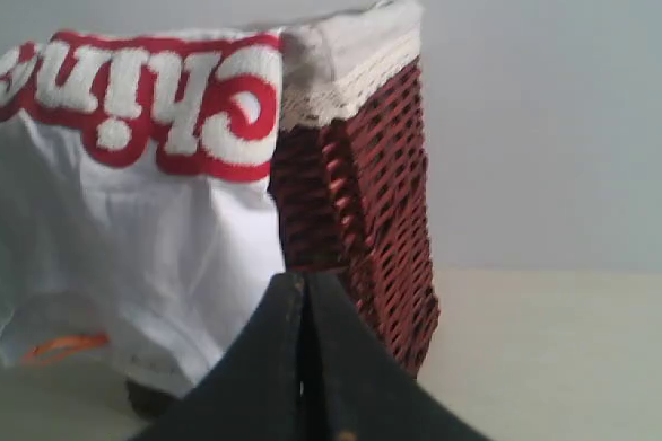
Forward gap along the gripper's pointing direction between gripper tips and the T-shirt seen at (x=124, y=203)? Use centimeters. 19.7 cm
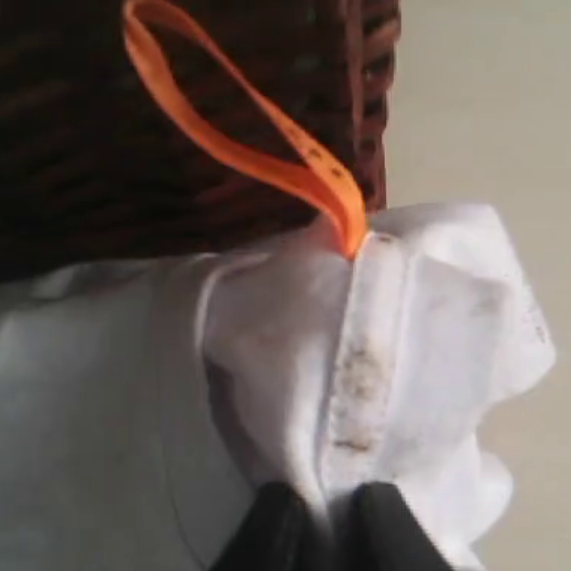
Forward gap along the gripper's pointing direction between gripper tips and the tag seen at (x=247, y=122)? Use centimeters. 8.2 cm
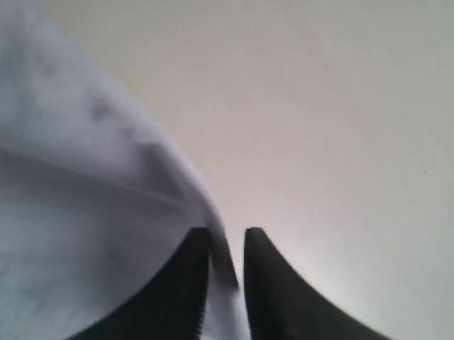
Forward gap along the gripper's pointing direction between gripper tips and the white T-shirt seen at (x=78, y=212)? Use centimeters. 4.3 cm
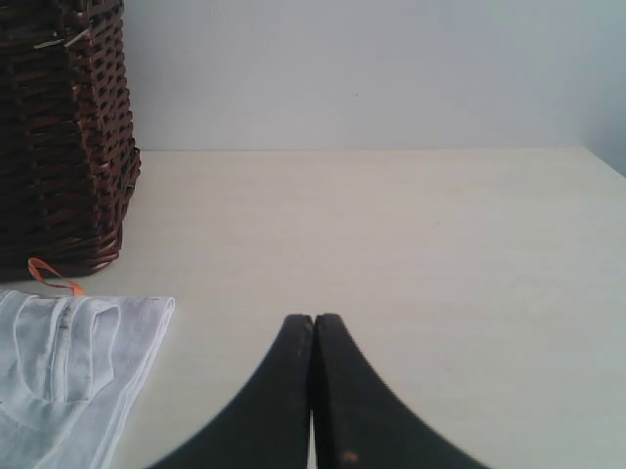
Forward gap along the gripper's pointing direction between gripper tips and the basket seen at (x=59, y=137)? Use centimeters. 27.0 cm
